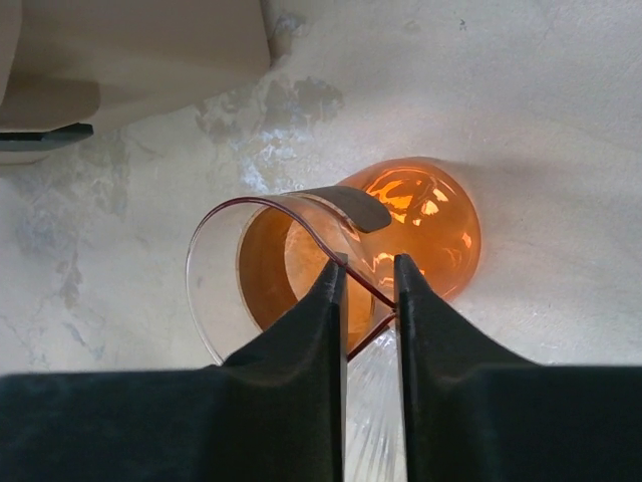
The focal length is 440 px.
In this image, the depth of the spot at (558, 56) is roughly 0.195 m.
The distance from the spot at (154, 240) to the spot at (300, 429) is 0.350 m.
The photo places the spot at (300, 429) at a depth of 0.072 m.
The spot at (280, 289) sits 0.193 m from the camera.
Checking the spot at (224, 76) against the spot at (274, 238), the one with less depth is the spot at (274, 238).
